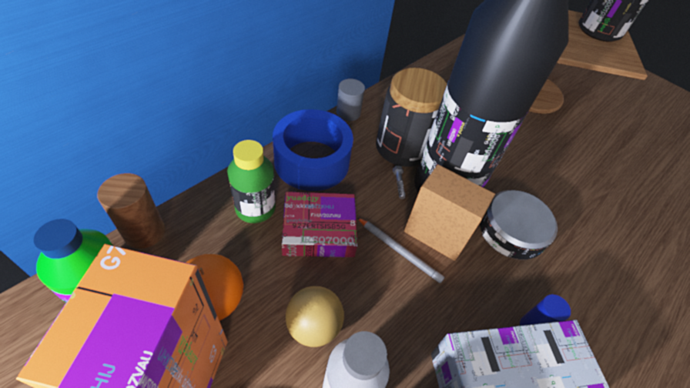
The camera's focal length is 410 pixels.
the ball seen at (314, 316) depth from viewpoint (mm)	376
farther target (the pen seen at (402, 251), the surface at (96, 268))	pen seen at (402, 251)
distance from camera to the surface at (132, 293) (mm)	263
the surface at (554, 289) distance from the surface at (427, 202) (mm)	185
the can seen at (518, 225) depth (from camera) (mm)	486
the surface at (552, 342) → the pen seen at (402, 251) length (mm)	175
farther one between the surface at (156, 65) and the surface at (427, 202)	surface at (156, 65)
